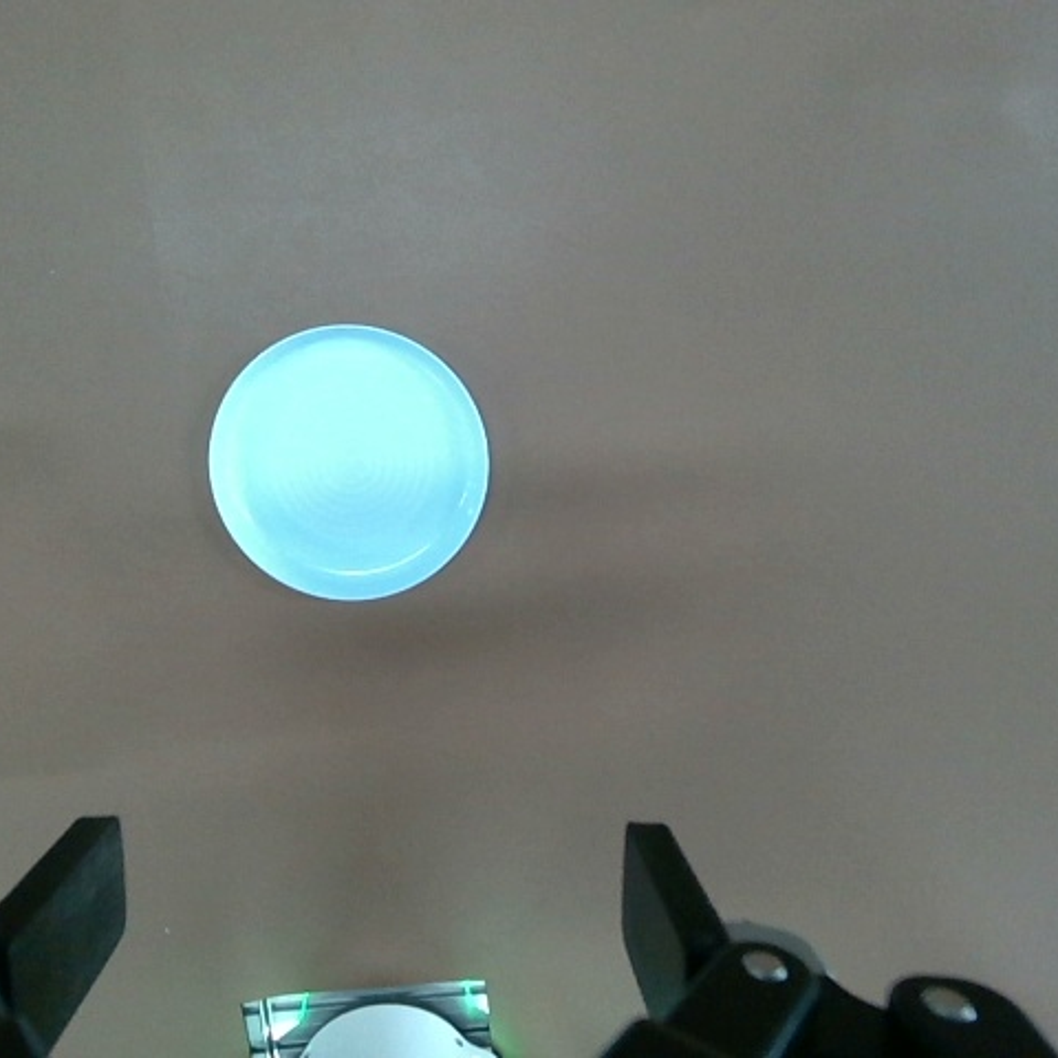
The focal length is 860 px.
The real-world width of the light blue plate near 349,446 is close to 18.4 cm.
